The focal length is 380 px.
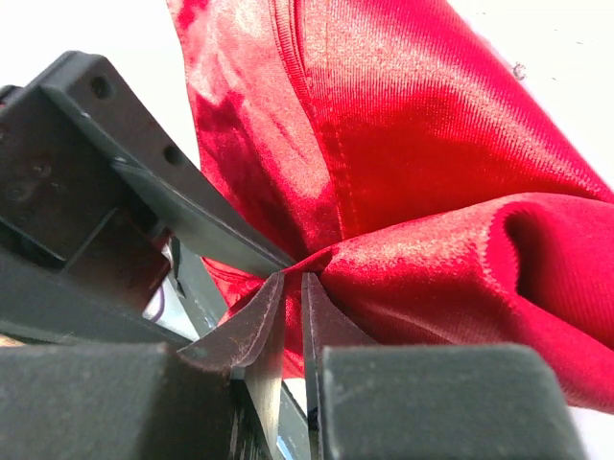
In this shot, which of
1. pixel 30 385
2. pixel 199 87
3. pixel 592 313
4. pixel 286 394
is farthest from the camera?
pixel 286 394

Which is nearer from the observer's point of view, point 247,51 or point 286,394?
point 247,51

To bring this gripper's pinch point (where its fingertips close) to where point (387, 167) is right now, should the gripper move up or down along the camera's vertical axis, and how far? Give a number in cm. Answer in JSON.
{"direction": "up", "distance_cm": 3.8}

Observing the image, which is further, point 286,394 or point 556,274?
point 286,394

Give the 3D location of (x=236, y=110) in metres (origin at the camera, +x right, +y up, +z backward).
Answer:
(-0.034, 0.057, -0.176)

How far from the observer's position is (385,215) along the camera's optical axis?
0.382 feet

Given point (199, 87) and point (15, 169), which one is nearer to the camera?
point (15, 169)

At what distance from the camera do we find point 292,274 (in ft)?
0.495

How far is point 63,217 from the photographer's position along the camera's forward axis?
5.39 inches

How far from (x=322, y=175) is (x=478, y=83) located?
0.068 metres

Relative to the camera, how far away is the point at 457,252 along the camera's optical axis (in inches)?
3.30

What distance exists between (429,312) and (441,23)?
69 millimetres

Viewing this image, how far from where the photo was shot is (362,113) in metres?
0.105

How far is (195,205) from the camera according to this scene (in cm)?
14.4

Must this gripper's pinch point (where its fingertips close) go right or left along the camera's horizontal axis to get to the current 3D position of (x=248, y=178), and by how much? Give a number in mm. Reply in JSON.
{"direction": "left", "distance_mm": 24}

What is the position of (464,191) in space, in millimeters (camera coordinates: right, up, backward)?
(38, 10, -93)

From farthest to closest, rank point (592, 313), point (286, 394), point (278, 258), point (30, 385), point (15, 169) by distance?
point (286, 394)
point (278, 258)
point (15, 169)
point (592, 313)
point (30, 385)

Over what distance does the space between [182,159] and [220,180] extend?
0.063 metres

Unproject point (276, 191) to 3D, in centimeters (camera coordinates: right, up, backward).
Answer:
(-1.4, 1.8, -16.6)

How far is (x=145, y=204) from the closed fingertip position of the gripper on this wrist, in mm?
77

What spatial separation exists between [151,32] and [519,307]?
280mm

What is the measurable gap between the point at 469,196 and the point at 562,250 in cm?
2.6

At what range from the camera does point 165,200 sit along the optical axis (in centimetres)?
15.0

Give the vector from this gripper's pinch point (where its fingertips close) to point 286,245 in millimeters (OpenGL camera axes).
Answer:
(-5, 13, -24)

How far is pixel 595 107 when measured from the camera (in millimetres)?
68

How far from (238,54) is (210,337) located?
129 mm

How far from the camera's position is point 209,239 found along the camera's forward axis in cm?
16.4
